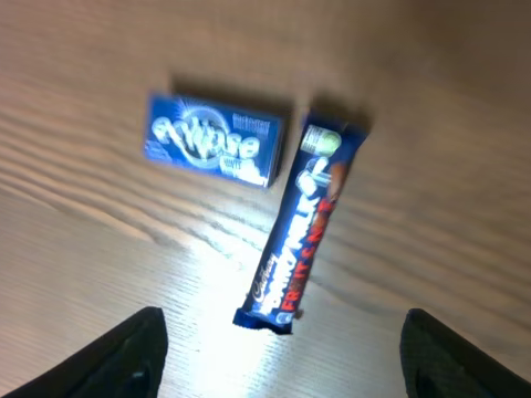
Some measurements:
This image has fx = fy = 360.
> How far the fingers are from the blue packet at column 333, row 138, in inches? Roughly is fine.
~5 inches.
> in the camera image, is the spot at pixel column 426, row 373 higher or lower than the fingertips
Lower.
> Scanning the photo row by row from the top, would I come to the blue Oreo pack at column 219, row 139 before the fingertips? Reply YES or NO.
YES.
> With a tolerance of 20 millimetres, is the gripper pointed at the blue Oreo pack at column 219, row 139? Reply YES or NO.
NO.
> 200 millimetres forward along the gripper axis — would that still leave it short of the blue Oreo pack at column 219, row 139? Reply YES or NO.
NO.
